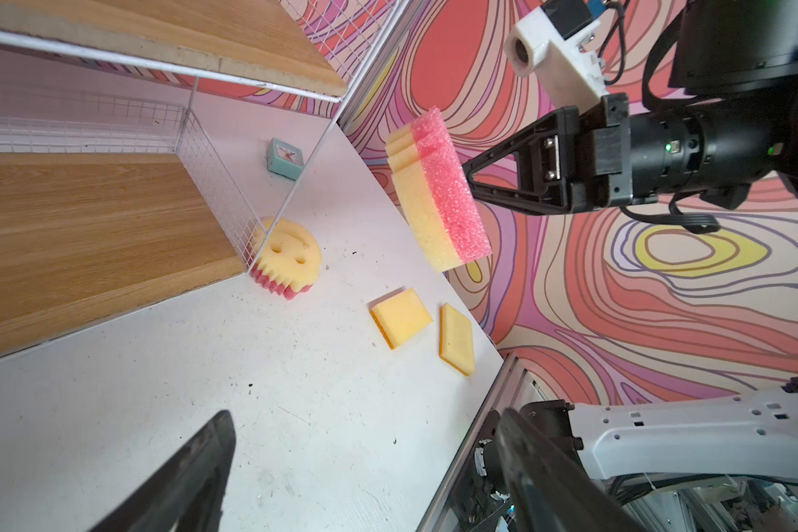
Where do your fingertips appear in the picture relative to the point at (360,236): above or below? below
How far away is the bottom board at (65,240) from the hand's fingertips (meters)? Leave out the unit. 0.347
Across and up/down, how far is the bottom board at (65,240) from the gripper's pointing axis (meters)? 0.280 to the left, 0.028 down
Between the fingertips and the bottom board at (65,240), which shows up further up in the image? the bottom board at (65,240)
